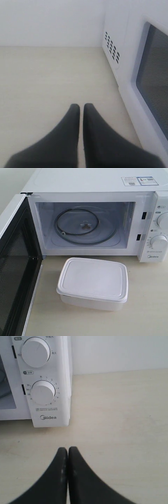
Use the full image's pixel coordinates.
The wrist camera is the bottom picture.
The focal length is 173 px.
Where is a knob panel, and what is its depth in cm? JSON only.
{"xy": [43, 392], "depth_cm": 32.0}
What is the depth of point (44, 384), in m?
0.314
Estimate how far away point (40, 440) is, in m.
0.374
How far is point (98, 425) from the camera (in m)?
0.401
